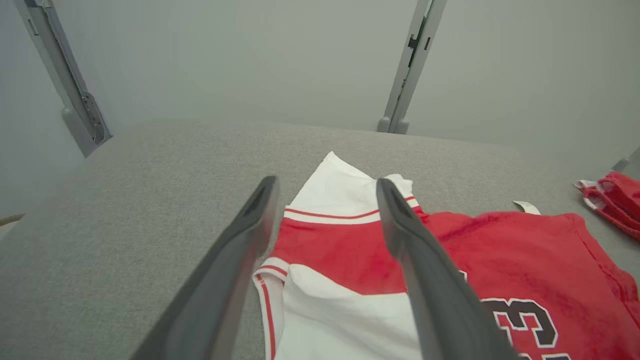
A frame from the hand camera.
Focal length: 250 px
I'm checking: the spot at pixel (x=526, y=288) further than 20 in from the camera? No
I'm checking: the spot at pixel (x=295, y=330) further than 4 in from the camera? Yes
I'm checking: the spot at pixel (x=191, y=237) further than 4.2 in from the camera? Yes
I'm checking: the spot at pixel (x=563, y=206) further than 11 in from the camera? Yes
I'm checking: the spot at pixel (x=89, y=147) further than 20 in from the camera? Yes
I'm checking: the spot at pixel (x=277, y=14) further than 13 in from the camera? Yes
